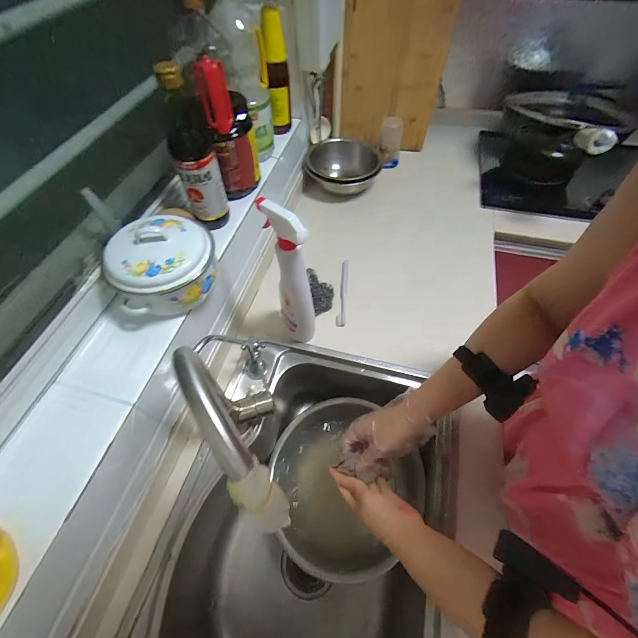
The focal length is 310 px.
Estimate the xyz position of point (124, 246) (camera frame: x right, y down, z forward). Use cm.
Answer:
(-27.9, -10.4, 44.6)

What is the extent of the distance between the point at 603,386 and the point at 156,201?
0.70 metres

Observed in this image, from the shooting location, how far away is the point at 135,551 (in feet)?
1.49

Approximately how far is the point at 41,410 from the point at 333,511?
0.51 m

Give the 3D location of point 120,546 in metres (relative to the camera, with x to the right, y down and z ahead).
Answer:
(-0.287, 0.329, 0.448)

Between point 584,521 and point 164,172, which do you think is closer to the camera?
point 584,521

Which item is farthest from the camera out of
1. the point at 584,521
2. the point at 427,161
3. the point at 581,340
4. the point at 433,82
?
the point at 427,161

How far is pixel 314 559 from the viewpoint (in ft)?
1.80

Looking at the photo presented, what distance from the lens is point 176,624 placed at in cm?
52.8

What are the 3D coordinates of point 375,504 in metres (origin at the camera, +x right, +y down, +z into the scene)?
(0.076, 0.249, 0.418)

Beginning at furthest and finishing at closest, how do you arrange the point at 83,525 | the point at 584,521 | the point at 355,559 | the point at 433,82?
1. the point at 433,82
2. the point at 355,559
3. the point at 83,525
4. the point at 584,521

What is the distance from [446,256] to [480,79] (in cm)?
55.5

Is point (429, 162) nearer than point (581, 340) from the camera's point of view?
No

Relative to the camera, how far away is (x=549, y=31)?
2.926ft

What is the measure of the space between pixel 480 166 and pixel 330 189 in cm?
60.0

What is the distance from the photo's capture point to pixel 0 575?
0.32m

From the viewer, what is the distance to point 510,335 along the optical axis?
44.4 cm

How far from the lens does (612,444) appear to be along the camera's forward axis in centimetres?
24.7

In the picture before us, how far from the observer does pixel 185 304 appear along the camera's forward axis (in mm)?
466

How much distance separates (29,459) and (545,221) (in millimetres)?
1181

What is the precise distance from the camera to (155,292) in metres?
0.42
